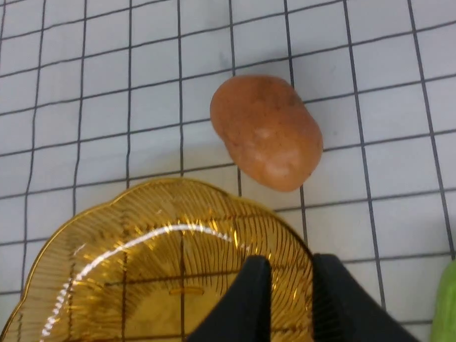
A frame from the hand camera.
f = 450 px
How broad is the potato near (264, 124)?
6.0 cm

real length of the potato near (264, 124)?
8.7 cm

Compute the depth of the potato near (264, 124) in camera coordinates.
28.8 cm

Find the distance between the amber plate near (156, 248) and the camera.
34.0 cm

